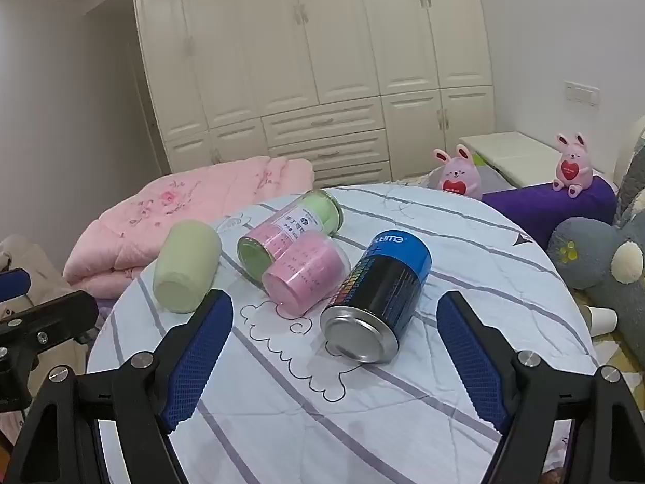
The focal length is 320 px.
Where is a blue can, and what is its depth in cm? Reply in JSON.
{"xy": [366, 319], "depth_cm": 21.7}
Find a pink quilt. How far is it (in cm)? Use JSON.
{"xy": [124, 241], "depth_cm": 92.8}
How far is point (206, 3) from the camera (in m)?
1.715
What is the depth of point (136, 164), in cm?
303.3
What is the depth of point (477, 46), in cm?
178.1
